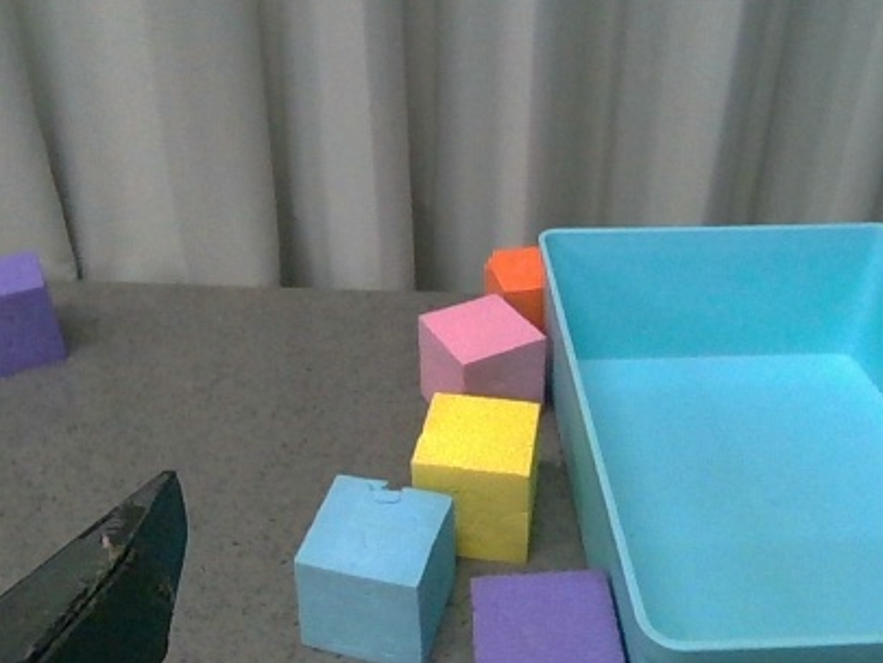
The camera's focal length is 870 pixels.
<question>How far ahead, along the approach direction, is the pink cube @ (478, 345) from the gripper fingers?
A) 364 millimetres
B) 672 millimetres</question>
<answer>A</answer>
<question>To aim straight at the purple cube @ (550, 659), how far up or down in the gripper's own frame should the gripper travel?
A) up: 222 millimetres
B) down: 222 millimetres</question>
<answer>B</answer>
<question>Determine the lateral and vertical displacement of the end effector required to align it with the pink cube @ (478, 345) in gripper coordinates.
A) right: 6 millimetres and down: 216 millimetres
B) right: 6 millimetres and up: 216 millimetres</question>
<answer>A</answer>
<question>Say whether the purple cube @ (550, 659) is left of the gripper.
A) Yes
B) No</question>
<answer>B</answer>
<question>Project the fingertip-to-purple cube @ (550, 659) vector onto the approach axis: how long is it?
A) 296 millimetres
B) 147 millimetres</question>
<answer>B</answer>
